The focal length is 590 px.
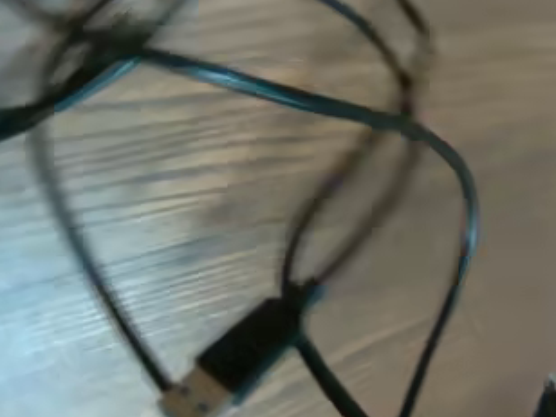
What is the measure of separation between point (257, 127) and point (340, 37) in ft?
0.168

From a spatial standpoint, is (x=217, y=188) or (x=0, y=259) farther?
(x=217, y=188)

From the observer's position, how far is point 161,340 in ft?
0.880

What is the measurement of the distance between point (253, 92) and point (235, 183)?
0.129 feet

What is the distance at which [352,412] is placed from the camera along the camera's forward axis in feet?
1.193

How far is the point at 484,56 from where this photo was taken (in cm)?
29.0

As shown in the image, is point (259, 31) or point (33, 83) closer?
point (33, 83)

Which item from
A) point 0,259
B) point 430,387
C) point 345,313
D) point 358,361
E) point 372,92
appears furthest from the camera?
point 430,387

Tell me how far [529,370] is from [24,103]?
1.331ft

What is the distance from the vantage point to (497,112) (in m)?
0.312

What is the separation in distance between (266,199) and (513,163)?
157 mm

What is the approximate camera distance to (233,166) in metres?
0.248

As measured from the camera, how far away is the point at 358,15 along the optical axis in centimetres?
24.6

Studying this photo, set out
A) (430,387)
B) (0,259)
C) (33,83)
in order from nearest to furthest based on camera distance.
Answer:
(33,83)
(0,259)
(430,387)

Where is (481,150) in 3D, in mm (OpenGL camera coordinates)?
(109, 31, -318)

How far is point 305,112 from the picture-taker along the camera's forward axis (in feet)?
0.833

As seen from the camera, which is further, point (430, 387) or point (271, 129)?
point (430, 387)

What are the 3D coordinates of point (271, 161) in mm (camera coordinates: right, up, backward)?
(-3, 20, -256)

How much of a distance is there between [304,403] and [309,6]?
0.218 m

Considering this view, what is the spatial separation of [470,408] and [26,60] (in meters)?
0.381

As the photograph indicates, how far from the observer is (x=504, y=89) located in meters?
0.306

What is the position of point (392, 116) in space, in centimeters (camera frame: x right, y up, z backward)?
(5.4, 4.3, -27.8)

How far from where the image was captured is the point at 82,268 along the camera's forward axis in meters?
0.234
